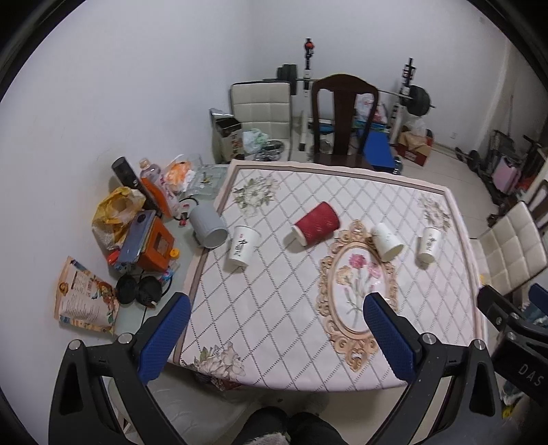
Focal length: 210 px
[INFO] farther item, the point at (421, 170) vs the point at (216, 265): point at (421, 170)
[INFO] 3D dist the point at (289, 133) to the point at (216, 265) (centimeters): 114.7
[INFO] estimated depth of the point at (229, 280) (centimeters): 51.6
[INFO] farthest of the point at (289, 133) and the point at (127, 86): point at (289, 133)
